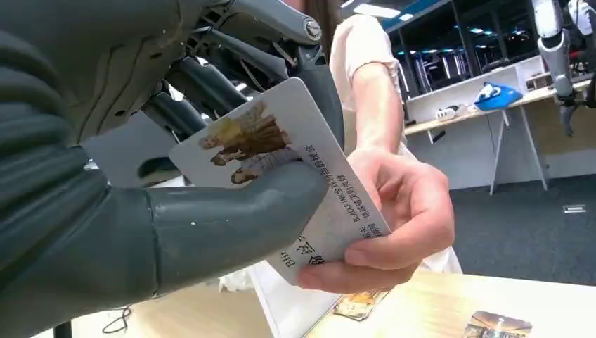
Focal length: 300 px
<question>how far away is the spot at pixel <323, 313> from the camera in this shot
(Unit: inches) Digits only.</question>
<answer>16.6</answer>
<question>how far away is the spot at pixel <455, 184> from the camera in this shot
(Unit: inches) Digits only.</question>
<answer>125.4</answer>
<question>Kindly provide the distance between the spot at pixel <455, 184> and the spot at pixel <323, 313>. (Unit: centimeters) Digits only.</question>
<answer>317.1</answer>
